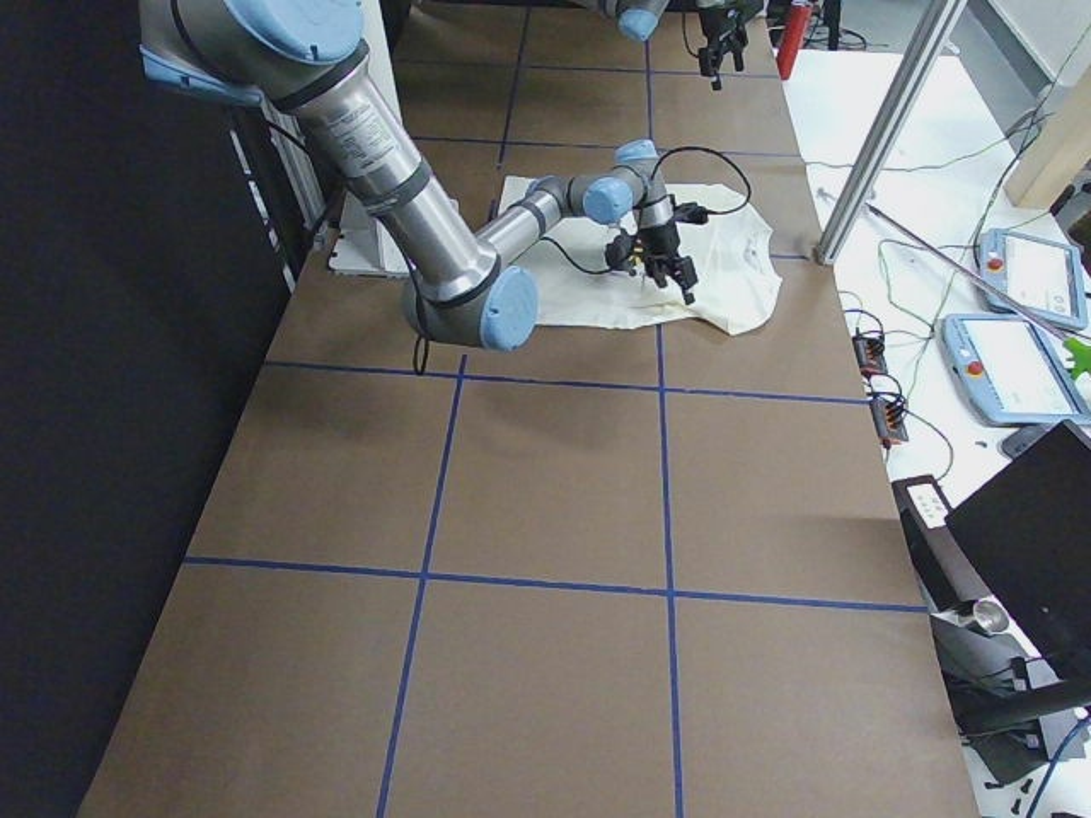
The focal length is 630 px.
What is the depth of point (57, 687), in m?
0.84
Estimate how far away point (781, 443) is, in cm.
116.7
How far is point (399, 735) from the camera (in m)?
0.89
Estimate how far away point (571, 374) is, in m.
1.26
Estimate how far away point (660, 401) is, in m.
1.22
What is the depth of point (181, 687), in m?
0.92
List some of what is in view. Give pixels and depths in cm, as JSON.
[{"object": "wooden board", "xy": [1057, 154], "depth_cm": 159.5}, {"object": "black monitor on stand", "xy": [1004, 571], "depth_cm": 92.7}, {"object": "aluminium frame post", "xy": [935, 28], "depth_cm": 101.5}, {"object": "red fire extinguisher", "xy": [795, 28], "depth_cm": 197.1}]
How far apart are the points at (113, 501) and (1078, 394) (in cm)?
181.3
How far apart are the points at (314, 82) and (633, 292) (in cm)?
88.7
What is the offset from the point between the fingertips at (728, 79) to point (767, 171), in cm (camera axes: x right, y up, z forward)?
15.2, -15.1, 17.1
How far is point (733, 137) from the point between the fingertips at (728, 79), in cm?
27.8
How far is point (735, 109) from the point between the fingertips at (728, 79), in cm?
36.9
